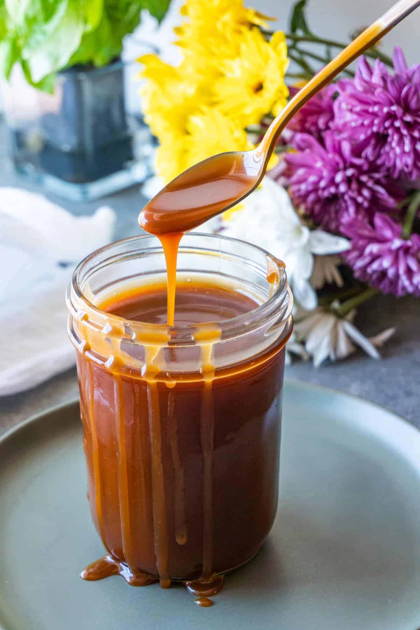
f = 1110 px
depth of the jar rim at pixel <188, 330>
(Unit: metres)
0.337
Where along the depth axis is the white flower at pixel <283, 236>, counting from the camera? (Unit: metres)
0.489
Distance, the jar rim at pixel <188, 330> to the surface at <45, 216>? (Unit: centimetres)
26.2
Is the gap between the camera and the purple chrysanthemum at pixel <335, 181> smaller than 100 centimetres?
yep
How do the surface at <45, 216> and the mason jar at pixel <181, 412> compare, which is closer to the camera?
mason jar at pixel <181, 412>
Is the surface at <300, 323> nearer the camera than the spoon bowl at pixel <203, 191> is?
nope
